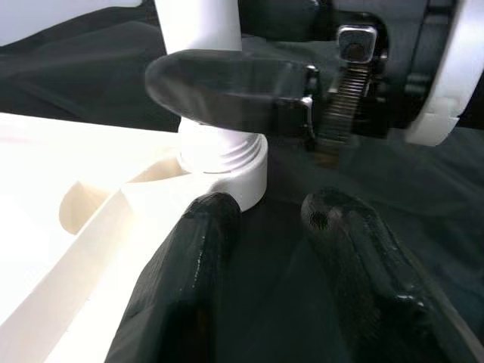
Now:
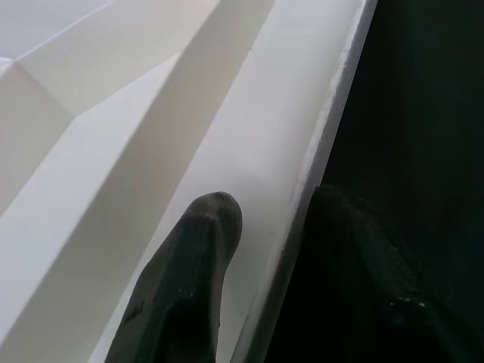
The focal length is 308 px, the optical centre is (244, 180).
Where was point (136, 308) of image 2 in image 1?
on the gripper
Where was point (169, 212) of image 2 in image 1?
out of view
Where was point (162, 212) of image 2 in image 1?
out of view
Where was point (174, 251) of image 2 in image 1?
on the gripper
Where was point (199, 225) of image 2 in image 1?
on the gripper
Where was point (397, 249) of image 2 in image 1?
on the gripper
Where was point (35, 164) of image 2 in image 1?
out of view
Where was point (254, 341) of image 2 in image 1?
on the gripper
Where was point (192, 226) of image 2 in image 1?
on the gripper
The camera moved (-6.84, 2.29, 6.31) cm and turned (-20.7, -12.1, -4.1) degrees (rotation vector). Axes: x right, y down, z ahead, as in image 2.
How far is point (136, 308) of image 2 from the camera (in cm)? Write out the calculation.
In image 1: it moves with the camera, so can't triangulate
Depth by eye: about 6.0 cm
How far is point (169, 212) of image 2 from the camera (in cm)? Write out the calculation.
In image 1: out of view, so can't triangulate
Depth by eye: about 12.8 cm
